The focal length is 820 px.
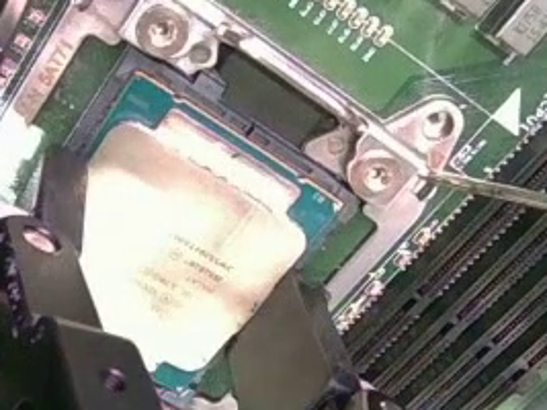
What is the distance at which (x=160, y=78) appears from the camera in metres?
0.14

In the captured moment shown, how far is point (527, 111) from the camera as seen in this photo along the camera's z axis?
15.9 cm

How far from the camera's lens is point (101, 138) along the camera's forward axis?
143mm

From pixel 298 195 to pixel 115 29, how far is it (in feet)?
0.14

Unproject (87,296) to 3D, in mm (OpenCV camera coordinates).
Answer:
(-24, 12, 102)

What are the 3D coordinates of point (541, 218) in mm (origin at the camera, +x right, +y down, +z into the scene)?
(50, 3, 167)

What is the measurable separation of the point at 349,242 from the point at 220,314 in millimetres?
29

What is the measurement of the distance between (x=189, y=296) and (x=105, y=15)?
5.4cm

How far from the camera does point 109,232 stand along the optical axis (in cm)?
14.8

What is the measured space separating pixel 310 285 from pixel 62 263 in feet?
0.20

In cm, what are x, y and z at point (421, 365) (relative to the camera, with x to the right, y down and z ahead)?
(3.1, 3.4, 17.8)

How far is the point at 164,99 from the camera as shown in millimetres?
142

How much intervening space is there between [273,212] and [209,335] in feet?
0.09

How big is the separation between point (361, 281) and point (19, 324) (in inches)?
3.48

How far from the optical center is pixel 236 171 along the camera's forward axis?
0.15 meters

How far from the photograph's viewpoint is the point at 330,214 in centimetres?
15.6

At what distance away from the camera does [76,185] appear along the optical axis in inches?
5.33

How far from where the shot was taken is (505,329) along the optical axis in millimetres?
177

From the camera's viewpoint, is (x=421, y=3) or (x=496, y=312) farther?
(x=496, y=312)

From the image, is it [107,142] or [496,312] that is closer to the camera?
[107,142]
